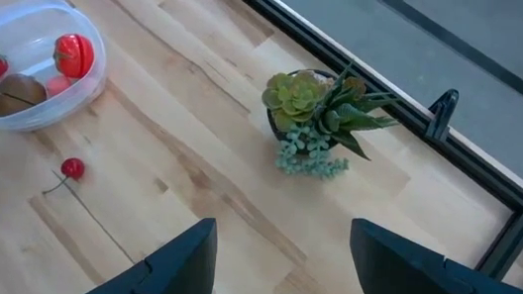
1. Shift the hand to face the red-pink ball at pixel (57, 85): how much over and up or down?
Left 26.7 cm; up 2.4 cm.
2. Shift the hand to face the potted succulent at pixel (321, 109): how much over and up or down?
Right 5.0 cm; up 0.6 cm.
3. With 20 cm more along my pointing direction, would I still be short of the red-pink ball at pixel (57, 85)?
Yep.
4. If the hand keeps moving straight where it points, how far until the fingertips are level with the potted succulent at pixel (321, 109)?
Approx. 23.9 cm.
